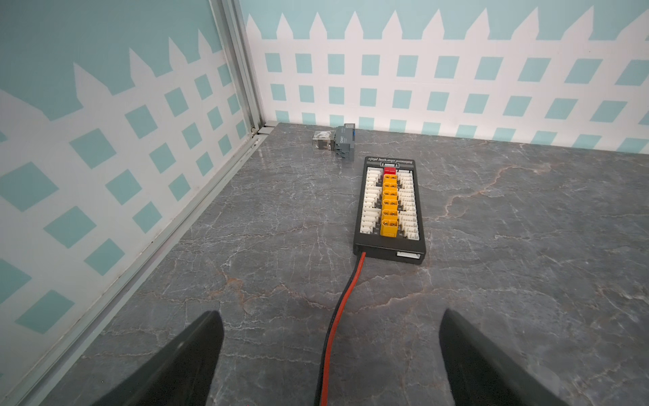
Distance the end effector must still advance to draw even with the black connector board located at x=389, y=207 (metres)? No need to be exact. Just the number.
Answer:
0.14
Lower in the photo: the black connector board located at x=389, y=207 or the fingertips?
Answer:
The fingertips
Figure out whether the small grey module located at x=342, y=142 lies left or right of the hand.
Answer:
right
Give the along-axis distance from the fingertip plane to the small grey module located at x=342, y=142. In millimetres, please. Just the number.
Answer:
272
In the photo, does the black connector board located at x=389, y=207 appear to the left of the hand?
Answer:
Nope
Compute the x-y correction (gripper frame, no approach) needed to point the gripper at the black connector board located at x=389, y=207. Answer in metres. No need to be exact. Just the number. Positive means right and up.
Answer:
0.06, -0.03
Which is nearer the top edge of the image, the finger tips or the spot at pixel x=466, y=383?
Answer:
The finger tips
